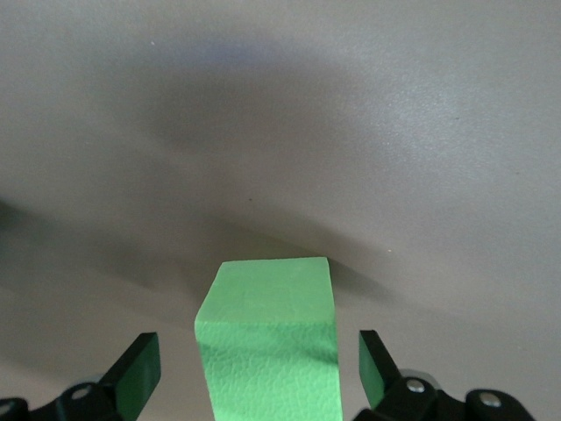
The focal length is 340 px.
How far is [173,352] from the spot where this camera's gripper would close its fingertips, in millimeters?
86

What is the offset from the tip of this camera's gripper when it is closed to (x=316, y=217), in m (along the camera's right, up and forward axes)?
(0.029, 0.057, 0.017)

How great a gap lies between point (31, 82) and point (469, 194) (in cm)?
23.1

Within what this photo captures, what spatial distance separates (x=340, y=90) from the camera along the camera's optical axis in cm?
16.1

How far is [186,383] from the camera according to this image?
0.736 feet

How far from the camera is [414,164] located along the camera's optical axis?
0.551 ft

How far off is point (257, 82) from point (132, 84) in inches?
2.48

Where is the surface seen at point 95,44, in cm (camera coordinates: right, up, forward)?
(-9.1, 8.2, 16.4)

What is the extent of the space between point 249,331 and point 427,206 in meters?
0.108

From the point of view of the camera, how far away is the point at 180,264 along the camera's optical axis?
0.197 metres

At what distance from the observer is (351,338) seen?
0.663 ft

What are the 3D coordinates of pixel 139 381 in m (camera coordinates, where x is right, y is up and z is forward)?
(-0.054, -0.065, 0.128)

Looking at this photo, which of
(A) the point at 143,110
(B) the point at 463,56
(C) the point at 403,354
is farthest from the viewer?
(C) the point at 403,354

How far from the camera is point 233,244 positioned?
0.624 feet

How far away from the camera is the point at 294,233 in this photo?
185 millimetres

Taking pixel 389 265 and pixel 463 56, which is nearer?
pixel 463 56

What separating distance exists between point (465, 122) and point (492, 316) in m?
0.110

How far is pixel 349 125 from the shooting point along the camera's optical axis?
0.165 metres

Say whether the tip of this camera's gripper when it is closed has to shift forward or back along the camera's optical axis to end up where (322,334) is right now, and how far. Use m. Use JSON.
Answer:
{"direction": "back", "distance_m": 0.030}

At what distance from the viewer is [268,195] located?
180mm

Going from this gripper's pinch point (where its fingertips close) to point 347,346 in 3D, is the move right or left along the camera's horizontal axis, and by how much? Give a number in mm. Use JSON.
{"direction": "right", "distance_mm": 50}

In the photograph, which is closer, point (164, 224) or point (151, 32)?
point (151, 32)

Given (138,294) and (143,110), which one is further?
(138,294)

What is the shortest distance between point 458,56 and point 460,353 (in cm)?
16.3

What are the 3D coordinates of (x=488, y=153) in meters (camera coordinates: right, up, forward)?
(0.100, 0.029, 0.163)

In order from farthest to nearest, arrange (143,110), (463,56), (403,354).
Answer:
1. (403,354)
2. (143,110)
3. (463,56)

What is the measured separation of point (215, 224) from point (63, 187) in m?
0.088
